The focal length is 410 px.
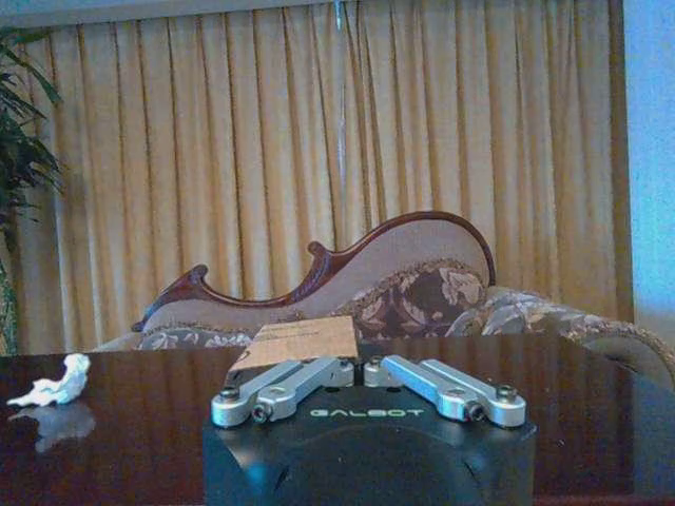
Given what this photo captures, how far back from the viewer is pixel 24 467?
38.1 centimetres

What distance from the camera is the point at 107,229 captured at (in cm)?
246.6

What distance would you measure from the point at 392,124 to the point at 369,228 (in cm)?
61.5

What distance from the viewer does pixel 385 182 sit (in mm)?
2412

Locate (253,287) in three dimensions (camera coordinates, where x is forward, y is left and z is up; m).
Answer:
(2.459, 0.476, -0.187)

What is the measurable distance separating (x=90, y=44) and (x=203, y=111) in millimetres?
783

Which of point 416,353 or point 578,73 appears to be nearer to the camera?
point 416,353

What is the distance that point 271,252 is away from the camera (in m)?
2.444

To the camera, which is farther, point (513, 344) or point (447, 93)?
point (447, 93)

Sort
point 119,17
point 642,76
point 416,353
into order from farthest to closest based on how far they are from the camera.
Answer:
point 119,17 > point 642,76 > point 416,353

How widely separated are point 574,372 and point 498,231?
2.000m

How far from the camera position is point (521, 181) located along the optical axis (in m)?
2.386

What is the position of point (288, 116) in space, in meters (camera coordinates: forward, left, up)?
(2.390, 0.262, 0.810)

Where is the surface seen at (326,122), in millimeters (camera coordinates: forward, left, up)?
(2373, 42, 767)

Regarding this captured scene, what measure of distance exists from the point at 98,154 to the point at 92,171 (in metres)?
0.108

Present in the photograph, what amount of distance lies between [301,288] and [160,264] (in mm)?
1047

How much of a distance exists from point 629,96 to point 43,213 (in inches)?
127.18

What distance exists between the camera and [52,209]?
245.8cm

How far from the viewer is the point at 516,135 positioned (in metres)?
2.366

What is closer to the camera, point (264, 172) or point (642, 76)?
point (642, 76)

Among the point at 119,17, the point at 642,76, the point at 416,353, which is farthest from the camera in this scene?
the point at 119,17

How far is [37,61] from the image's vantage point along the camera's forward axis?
7.916 feet

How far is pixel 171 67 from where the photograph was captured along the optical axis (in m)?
2.407
